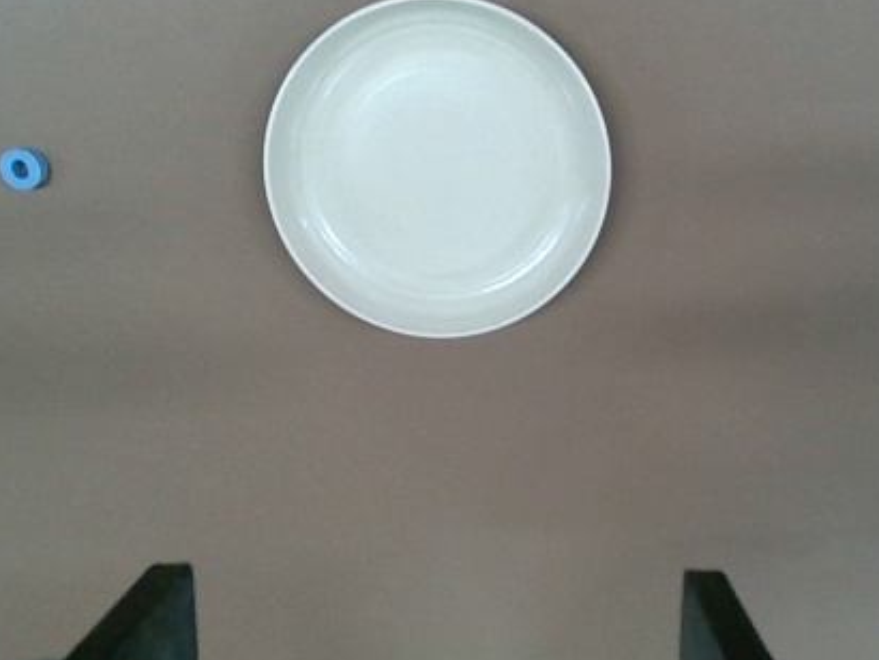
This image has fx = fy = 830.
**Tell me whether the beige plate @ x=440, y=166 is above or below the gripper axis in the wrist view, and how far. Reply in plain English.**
A correction of 9.2cm up.

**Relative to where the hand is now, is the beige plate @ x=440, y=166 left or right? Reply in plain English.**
For the beige plate @ x=440, y=166, it's left.

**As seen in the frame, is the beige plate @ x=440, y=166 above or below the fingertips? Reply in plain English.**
The beige plate @ x=440, y=166 appears above the fingertips in the frame.

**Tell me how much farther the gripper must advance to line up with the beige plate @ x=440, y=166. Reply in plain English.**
I'd say 33.9cm.

